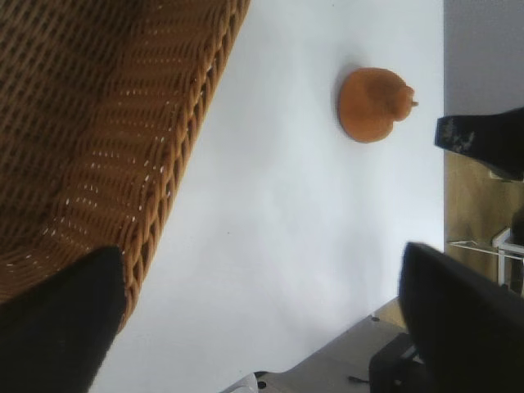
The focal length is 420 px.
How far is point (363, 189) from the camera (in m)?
0.547
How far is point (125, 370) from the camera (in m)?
0.336
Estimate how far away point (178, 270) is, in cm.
36.2
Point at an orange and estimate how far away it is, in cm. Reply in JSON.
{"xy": [373, 105], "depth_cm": 47.4}
